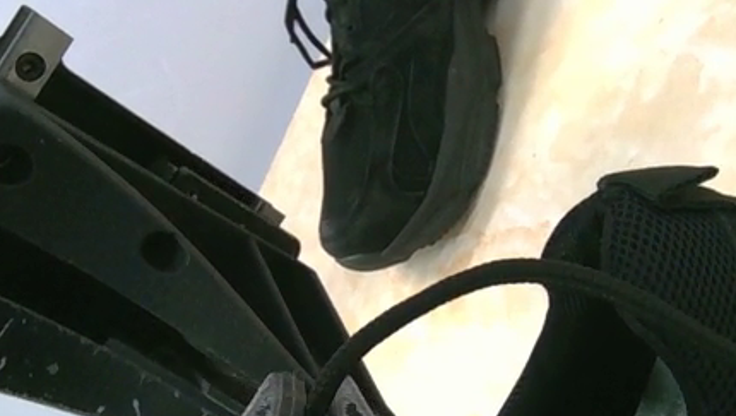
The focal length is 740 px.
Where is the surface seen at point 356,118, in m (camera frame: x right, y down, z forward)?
(-0.007, -0.046, 0.398)

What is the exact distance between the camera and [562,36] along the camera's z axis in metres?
0.39

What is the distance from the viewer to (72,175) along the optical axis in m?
0.14

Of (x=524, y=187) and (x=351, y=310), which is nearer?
(x=524, y=187)

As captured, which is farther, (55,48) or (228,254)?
(228,254)

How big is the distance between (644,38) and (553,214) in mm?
85

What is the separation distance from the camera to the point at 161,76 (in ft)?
2.35

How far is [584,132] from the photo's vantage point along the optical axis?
34.6cm

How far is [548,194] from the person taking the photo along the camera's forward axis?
1.155ft

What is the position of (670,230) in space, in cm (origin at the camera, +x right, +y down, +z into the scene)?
(5.7, 0.5, 14.4)

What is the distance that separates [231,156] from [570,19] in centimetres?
44.9

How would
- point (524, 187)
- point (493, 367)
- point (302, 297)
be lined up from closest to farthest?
point (302, 297) < point (493, 367) < point (524, 187)

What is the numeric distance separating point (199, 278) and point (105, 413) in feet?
0.11

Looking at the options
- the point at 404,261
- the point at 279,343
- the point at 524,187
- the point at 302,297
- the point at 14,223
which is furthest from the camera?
the point at 404,261

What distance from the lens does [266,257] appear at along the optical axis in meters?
0.19

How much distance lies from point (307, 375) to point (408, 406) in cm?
24.5

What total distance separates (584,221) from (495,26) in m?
0.31

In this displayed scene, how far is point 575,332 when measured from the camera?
18.2 centimetres

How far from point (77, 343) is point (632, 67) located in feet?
0.89

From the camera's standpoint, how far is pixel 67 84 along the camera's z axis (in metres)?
0.17

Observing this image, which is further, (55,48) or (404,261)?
(404,261)

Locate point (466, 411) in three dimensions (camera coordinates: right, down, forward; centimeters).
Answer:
(4.6, 9.7, 34.5)

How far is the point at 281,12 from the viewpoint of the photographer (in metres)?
0.73
